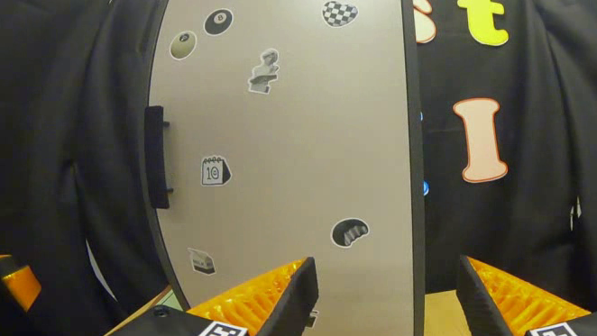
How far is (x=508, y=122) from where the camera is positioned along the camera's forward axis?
848mm

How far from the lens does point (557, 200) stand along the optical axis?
65.3 centimetres

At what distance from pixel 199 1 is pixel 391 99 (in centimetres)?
34.3

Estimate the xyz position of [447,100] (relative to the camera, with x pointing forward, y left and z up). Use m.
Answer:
(0.986, -0.579, 0.304)

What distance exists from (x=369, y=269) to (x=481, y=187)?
86.1 centimetres

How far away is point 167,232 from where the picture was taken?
1.274ft

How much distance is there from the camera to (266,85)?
0.355 metres

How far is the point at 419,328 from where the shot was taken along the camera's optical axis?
0.366 meters

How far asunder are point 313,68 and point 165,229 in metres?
0.332

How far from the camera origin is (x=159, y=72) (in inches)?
14.56

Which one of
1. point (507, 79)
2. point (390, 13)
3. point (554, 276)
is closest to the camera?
point (390, 13)

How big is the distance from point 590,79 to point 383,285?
35.87 inches

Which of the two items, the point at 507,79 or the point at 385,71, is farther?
the point at 507,79

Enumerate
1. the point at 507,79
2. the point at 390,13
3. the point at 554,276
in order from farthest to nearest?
the point at 507,79 > the point at 554,276 > the point at 390,13

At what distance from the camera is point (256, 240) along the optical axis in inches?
14.84

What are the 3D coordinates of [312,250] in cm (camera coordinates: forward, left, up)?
(37.0, -1.3, -12.5)

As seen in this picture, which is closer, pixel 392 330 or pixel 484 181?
pixel 392 330

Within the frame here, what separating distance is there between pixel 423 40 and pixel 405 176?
37.32 inches

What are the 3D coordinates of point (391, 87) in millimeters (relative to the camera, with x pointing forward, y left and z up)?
(338, -116, 117)

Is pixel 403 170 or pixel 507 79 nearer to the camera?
pixel 403 170

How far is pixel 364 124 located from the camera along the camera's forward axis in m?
0.346

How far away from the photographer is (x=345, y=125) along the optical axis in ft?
1.145

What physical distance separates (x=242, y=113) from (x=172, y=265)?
0.281 metres
